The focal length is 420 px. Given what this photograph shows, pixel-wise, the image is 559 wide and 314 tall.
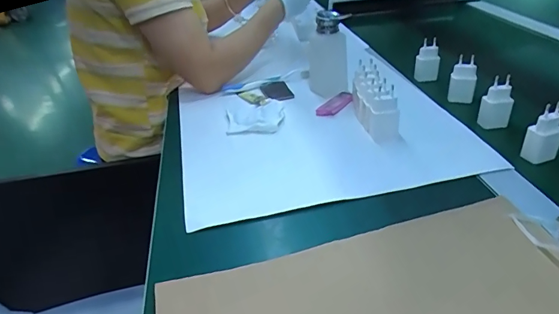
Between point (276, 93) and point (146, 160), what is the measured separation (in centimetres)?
27.7

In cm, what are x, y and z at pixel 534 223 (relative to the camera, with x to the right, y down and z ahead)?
(27.1, 7.1, 44.1)

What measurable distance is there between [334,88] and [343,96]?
0.07 meters

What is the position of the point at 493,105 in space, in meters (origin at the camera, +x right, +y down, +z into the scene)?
(0.326, -0.078, 0.634)

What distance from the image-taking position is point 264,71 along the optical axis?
901 mm

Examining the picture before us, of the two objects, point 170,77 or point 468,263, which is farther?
point 170,77

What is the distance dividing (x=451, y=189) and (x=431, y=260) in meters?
0.13

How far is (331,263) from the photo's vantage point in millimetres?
401

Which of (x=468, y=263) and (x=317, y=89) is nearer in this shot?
(x=468, y=263)

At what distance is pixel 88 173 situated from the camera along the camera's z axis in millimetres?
748

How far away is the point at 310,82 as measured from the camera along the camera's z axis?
0.79 meters

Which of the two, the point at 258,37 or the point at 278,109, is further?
the point at 258,37

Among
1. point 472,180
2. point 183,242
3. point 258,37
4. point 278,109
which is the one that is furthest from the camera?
point 258,37

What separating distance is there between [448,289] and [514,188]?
0.19m

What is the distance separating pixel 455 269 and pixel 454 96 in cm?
29.7

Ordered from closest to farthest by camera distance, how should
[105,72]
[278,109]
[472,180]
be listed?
1. [472,180]
2. [278,109]
3. [105,72]

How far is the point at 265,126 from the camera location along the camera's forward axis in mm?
655

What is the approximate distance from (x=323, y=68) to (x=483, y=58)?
26.7 centimetres

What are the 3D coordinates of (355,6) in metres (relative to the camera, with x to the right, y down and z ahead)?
(0.234, -0.466, 1.284)

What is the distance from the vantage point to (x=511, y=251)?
0.61 meters

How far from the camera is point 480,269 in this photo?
24.29 inches

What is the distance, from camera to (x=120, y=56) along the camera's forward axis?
0.73 meters

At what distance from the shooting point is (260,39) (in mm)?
898
